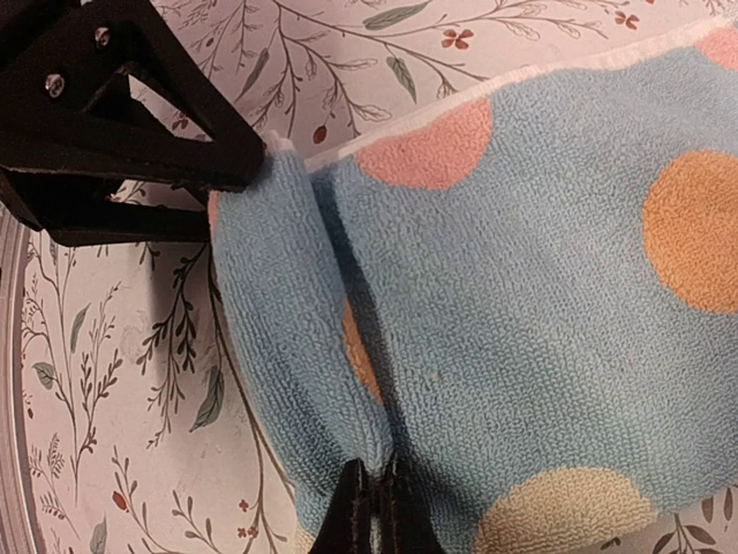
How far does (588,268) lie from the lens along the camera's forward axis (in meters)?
0.09

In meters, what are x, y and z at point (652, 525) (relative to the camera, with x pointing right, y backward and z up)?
(0.077, -0.073, -0.068)

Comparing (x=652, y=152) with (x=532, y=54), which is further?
(x=532, y=54)

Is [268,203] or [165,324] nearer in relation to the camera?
[268,203]

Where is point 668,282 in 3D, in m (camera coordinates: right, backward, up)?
(0.073, -0.078, -0.002)

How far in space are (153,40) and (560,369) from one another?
0.14 meters

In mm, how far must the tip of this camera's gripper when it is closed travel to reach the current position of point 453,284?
53

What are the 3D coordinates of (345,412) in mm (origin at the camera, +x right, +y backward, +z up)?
(-6, -89, -33)

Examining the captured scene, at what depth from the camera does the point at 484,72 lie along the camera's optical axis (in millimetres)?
128

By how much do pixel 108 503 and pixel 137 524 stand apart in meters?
0.02

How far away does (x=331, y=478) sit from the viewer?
0.296ft

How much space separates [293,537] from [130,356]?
0.331 ft

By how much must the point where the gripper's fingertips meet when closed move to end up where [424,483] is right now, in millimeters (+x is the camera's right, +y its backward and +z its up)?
(12, 8, 2)

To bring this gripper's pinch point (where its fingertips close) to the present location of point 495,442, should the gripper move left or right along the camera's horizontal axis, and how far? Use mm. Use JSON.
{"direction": "right", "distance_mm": 27}

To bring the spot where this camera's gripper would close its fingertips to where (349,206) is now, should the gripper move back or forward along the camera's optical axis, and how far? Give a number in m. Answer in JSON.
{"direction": "forward", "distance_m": 0.019}

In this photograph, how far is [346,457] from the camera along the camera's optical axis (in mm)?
89

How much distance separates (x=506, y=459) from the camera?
80mm

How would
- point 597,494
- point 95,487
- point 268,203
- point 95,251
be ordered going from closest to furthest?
point 597,494 < point 268,203 < point 95,487 < point 95,251

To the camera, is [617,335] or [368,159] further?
[368,159]

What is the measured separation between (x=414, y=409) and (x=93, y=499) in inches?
6.49

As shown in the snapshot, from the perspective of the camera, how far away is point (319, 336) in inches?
3.70

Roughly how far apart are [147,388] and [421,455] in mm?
114

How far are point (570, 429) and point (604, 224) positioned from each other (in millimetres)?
51

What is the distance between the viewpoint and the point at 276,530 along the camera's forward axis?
106 millimetres

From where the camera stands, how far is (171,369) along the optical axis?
0.444 feet

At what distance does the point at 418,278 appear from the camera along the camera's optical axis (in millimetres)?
100

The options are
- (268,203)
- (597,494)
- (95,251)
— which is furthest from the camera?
(95,251)
